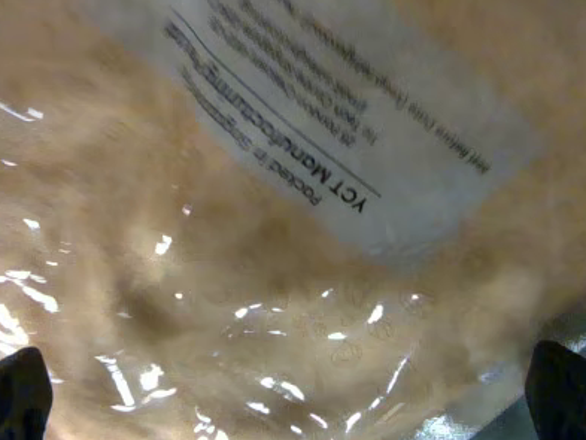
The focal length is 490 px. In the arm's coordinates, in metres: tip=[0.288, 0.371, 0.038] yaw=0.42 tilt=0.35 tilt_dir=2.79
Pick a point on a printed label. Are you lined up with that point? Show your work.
Printed label: at (348, 109)
Spot straight below the gripper: (286, 372)
Offset right in the picture ≈ 0.012 m
Offset up in the picture ≈ 0.051 m
Picture right, in the arm's axes = (cos(yaw), sin(yaw)) = (cos(0.42), sin(0.42)) = (0.913, 0.408)
Picture up, in the arm's axes = (-sin(yaw), cos(yaw)) = (-0.408, 0.913)
Move = offset right × picture right + offset up × picture up = 0.012 × (0.913, 0.408) + 0.051 × (-0.408, 0.913) = (-0.010, 0.051) m
New position = tip + move = (0.288, 0.371) + (-0.010, 0.051) = (0.278, 0.422) m
Distance to move = √((-0.010)² + 0.051²) = 0.052 m
Lined up (within 0.02 m)? 0.052 ≥ 0.02, so no
